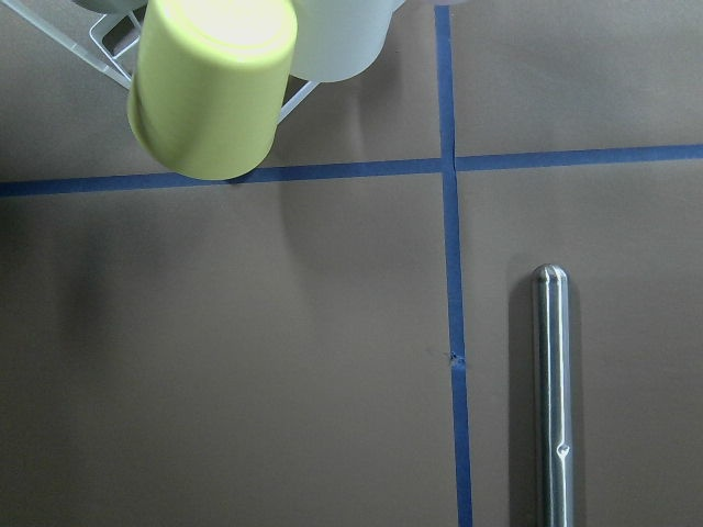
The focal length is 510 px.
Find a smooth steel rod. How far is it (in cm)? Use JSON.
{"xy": [549, 396], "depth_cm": 33.1}
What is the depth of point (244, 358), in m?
0.352
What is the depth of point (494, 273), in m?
0.346
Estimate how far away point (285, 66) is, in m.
0.214
